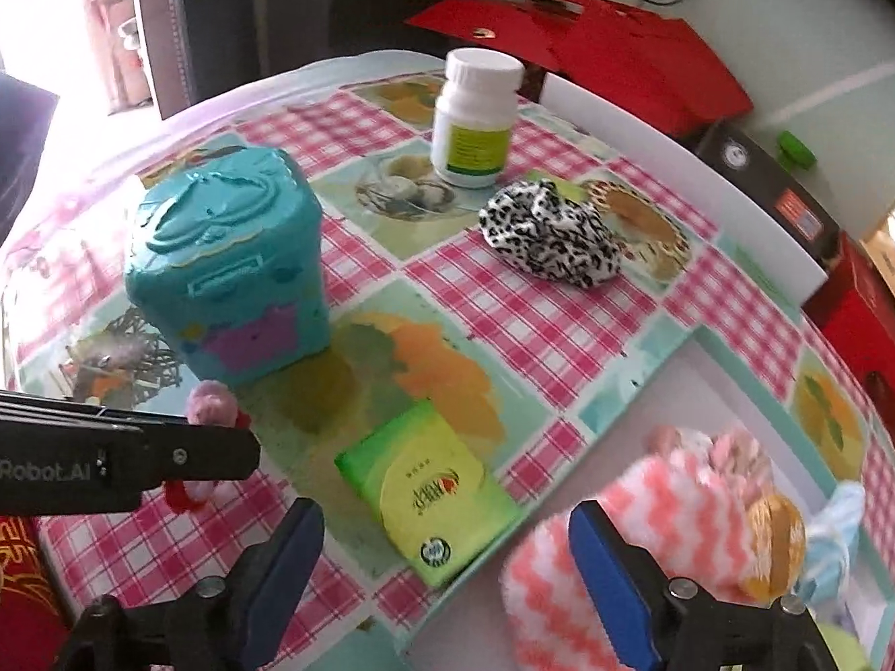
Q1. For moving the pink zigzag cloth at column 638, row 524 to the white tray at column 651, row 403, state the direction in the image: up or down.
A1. up

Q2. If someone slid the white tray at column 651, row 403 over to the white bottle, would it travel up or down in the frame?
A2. up

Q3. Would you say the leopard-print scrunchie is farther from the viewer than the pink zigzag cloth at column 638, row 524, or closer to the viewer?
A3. farther

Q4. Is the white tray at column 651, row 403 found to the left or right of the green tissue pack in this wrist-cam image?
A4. right

